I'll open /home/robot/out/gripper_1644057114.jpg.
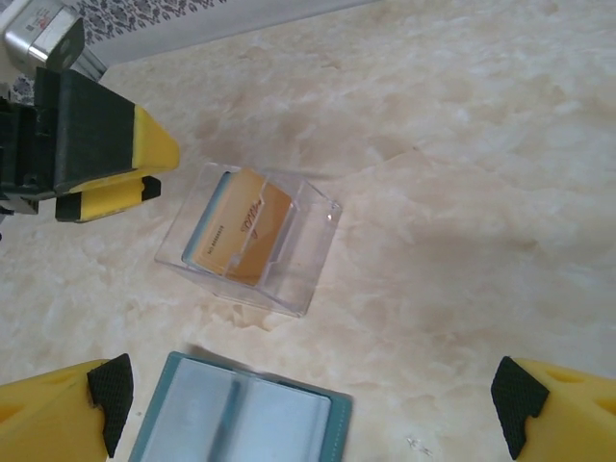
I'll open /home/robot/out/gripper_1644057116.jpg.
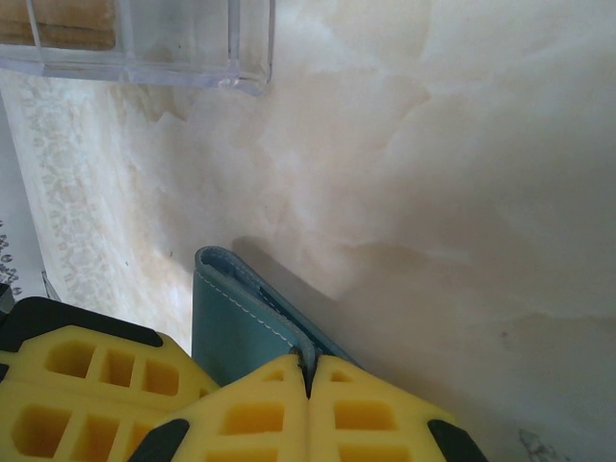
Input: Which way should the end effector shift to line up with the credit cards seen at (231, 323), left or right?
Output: left
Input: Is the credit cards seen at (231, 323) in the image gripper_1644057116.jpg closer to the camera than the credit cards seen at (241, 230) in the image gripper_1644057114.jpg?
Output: yes
